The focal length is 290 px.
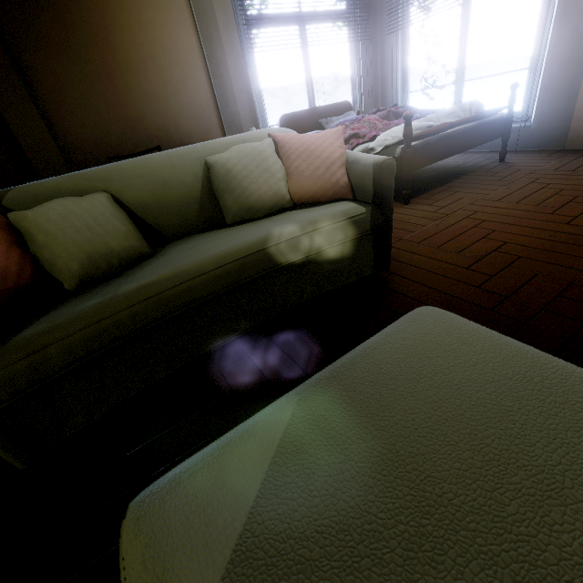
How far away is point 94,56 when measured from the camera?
3006 millimetres

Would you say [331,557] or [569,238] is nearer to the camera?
[331,557]

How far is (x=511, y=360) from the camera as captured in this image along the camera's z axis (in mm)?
647

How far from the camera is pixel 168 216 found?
1493 millimetres

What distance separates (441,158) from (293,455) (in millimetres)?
3160

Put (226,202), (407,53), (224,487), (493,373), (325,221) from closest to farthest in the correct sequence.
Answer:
(224,487) → (493,373) → (325,221) → (226,202) → (407,53)

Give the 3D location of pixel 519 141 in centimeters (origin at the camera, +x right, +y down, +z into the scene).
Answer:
(289, -190, 369)

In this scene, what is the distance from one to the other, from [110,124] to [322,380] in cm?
391

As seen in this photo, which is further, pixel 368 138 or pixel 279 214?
pixel 368 138

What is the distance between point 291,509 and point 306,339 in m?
0.94

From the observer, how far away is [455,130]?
2844 millimetres

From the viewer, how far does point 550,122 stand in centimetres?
338

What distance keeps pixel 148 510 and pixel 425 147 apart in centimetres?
313

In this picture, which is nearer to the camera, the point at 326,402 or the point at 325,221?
the point at 326,402

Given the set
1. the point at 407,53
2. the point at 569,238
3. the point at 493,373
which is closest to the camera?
the point at 493,373

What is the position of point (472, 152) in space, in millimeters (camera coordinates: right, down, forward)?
(2547, -1957, 4105)

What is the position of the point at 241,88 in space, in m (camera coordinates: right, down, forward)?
(-0.66, -2.68, 3.85)

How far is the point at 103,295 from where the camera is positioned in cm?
112

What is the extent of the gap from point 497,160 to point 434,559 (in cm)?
430

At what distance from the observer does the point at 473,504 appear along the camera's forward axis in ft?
1.45

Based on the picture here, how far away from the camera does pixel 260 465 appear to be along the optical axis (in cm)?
55

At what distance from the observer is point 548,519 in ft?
1.35

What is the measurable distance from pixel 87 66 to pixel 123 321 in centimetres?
346
